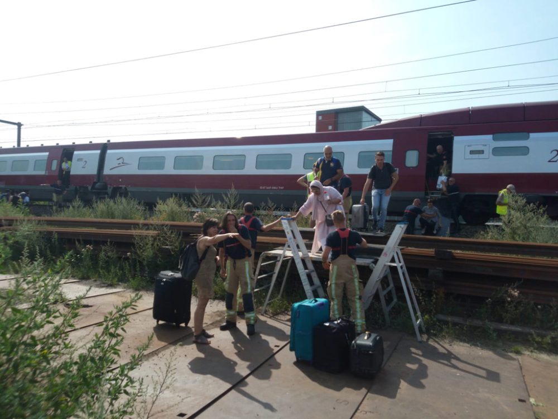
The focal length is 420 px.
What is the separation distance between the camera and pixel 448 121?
43.8 feet

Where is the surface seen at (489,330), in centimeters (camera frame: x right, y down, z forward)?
(269, 155, 543)

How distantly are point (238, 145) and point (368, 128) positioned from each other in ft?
16.1

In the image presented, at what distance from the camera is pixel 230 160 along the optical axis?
1652 cm

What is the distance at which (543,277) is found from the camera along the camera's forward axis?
18.0 ft

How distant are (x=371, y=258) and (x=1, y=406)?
4844 mm

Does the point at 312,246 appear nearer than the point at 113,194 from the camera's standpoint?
Yes

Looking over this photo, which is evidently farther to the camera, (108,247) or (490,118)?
(490,118)

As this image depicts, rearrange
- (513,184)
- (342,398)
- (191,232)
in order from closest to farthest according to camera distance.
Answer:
1. (342,398)
2. (191,232)
3. (513,184)

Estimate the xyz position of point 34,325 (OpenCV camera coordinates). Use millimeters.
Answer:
(-1404, 669, 2439)

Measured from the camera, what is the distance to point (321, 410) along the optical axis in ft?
12.1

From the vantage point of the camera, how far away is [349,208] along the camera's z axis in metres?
9.05

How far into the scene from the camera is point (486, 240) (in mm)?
7070

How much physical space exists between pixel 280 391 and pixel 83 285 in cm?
570

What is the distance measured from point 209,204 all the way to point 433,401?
43.5 ft

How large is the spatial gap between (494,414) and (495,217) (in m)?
11.0

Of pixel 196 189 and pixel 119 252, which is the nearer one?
pixel 119 252

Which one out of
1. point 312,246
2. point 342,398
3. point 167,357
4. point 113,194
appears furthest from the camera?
point 113,194

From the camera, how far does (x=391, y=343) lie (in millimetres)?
5277

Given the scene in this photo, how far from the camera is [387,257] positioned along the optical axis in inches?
219

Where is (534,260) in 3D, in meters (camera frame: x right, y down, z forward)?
(3.54, 0.70, 5.88)

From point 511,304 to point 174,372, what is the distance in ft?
14.3

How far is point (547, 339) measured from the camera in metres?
5.04
